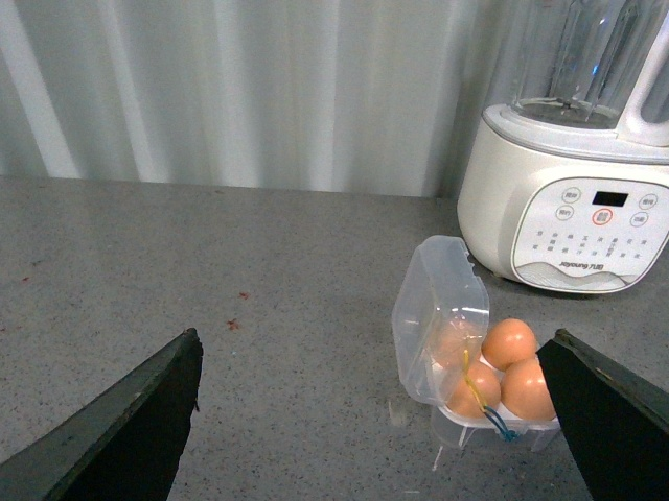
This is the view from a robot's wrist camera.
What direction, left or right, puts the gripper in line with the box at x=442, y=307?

Right.

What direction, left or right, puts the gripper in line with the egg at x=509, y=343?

Right.

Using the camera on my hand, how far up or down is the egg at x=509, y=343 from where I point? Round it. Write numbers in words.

Sixteen centimetres down.

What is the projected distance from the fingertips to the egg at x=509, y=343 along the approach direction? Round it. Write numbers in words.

Eighteen centimetres.

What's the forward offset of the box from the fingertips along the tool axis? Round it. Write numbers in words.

Thirteen centimetres.

